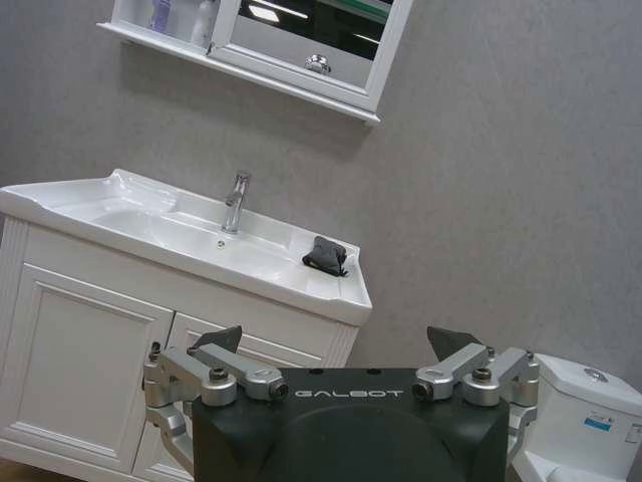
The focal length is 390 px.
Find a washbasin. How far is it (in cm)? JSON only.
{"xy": [136, 215], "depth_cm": 106.3}
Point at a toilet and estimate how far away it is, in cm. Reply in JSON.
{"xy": [583, 439], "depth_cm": 108.3}
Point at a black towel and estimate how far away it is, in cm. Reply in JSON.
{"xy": [326, 256], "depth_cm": 109.5}
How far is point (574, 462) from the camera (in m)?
1.10
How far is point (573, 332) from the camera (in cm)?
121.9
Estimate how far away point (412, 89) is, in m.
1.12
